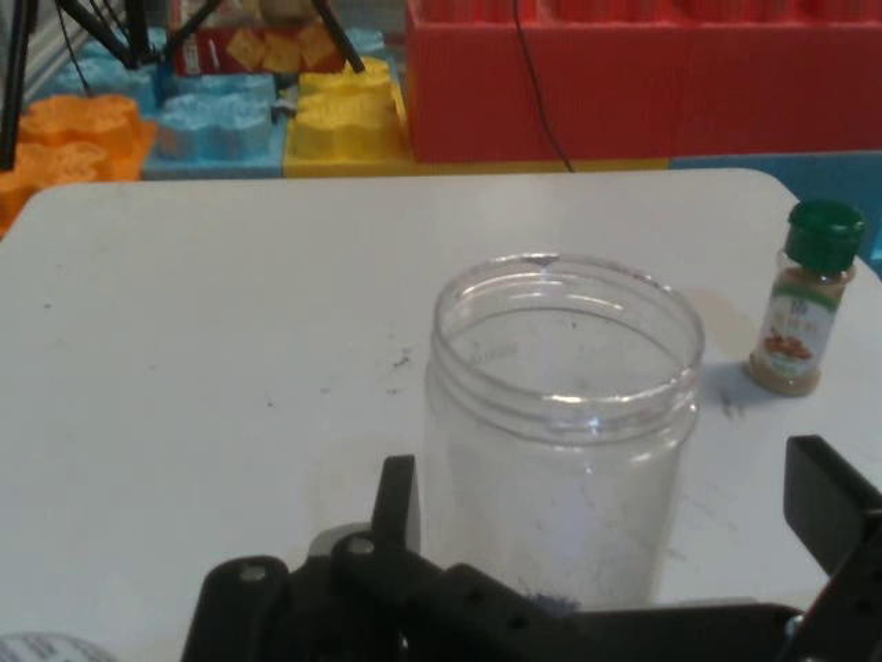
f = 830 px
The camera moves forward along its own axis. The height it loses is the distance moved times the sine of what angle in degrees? 34
